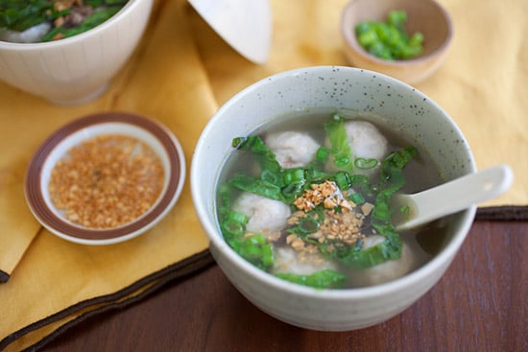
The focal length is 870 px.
In reality, the speckled ceramic bowl at (334,97) is one hundred fifty-nine millimetres wide.
